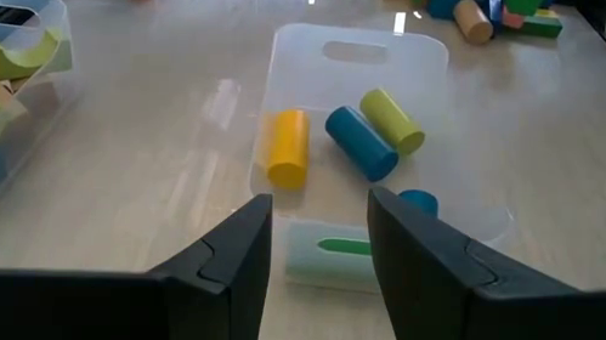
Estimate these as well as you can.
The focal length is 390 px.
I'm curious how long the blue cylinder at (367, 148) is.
2.6 inches.
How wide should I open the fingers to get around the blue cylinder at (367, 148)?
1.1 inches.
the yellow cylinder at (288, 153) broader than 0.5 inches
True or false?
True.
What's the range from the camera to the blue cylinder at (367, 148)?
11.6 inches.
